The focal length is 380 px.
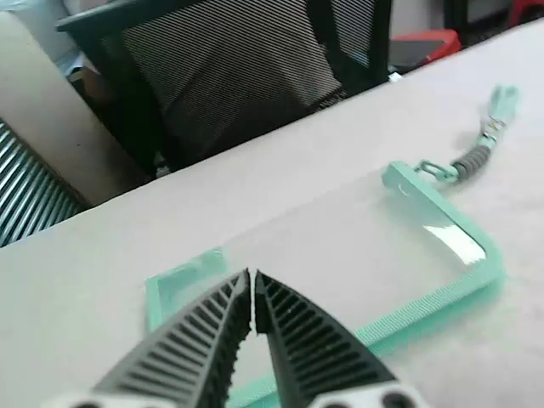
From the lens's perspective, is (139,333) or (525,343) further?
(139,333)

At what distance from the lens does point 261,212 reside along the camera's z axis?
0.362 metres

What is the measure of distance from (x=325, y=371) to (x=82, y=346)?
11.69 inches

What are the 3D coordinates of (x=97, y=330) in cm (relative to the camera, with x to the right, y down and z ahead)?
(-14.9, 10.5, 32.6)

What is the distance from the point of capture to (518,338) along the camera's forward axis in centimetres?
21.1

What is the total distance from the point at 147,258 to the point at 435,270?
25.9cm

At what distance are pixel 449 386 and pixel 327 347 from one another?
0.150 m

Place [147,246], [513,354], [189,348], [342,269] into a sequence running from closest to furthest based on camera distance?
[189,348] < [513,354] < [342,269] < [147,246]

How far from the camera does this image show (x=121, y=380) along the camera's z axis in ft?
0.272

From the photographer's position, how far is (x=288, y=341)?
0.099 m

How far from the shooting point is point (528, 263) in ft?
0.794

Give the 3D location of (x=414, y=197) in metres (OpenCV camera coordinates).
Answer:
(0.115, -0.007, 0.314)

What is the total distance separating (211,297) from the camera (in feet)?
0.367

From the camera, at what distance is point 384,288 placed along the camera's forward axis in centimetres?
25.9

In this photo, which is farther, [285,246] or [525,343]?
[285,246]

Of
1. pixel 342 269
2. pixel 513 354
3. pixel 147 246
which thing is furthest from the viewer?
pixel 147 246

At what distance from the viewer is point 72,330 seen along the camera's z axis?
0.337 meters

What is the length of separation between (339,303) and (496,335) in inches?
3.63

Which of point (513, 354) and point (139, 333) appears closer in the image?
point (513, 354)

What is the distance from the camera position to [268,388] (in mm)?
228

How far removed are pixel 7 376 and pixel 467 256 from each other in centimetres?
38.0

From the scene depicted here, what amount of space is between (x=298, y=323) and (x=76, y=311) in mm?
321

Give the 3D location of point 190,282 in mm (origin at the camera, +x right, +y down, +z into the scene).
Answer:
(-70, 65, 326)
